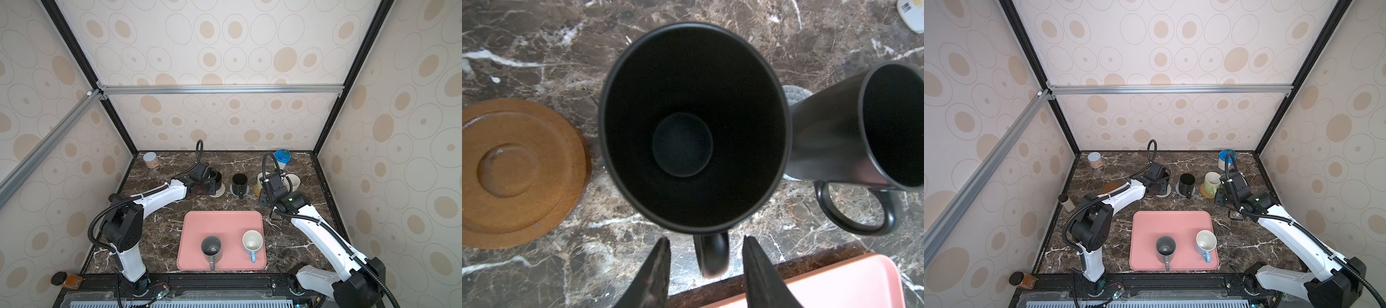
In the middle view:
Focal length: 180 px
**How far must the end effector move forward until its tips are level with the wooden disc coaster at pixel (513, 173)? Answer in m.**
0.058

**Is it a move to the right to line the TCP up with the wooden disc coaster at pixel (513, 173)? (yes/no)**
No

